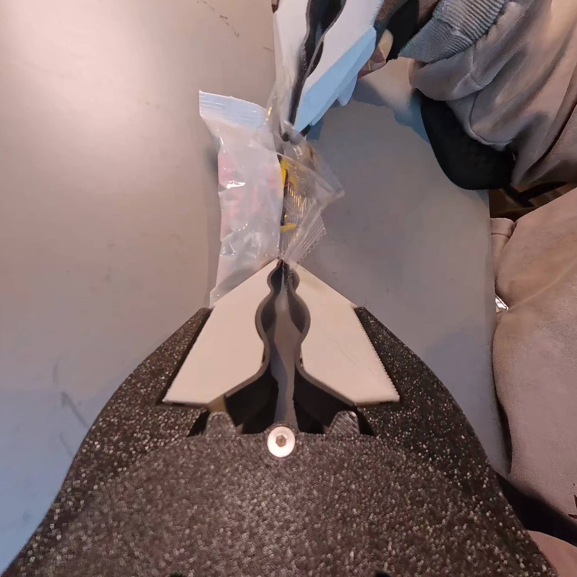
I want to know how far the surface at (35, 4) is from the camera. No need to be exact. 13 centimeters
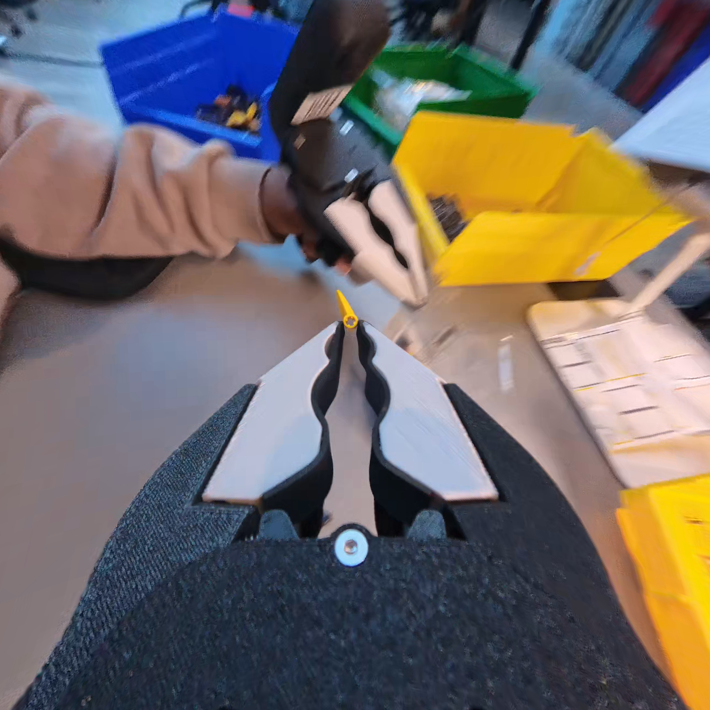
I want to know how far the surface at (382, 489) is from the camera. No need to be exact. 8 centimeters
